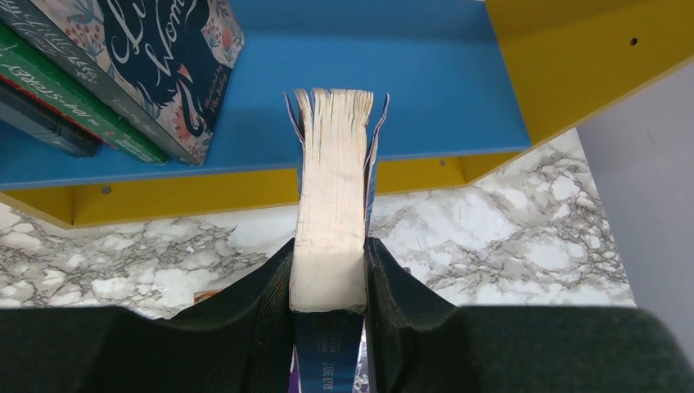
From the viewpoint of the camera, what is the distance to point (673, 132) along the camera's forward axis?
20.98 inches

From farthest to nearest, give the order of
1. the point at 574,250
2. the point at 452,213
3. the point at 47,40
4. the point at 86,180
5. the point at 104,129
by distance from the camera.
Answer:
the point at 574,250
the point at 452,213
the point at 86,180
the point at 104,129
the point at 47,40

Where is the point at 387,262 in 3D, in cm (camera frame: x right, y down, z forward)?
(1.2, 1.9, 11.1)

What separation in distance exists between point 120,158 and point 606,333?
32.1 cm

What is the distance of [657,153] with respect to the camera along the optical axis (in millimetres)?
554

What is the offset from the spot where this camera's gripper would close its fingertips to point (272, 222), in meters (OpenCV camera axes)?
(-0.089, 0.008, 0.289)

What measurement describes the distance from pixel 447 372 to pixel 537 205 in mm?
596

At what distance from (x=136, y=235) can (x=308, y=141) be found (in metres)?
0.343

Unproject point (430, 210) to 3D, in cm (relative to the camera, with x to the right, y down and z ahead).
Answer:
(11.3, 1.3, 50.4)

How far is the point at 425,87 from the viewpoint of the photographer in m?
0.380

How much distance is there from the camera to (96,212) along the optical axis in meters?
0.378

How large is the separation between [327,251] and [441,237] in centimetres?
40.1

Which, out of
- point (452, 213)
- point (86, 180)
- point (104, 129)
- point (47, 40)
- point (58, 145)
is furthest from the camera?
point (452, 213)

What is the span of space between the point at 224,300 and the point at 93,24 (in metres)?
0.165

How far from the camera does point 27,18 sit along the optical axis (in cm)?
14.4

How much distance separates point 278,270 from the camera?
4.10 inches

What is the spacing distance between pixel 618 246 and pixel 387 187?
0.450m

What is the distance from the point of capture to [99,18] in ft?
0.556

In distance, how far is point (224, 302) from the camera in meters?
0.081

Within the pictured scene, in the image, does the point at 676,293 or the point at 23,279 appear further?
the point at 676,293

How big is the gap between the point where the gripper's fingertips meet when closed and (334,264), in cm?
3.1

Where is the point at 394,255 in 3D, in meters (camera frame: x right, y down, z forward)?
(0.058, 0.071, 0.470)

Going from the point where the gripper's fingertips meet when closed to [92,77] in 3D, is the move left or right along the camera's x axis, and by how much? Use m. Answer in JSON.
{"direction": "left", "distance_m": 0.125}

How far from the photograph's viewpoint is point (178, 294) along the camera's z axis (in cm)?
38.8

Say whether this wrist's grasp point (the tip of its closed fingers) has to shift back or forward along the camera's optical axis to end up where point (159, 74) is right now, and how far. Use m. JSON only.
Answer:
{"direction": "forward", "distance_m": 0.071}

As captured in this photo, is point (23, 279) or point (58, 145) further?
point (23, 279)
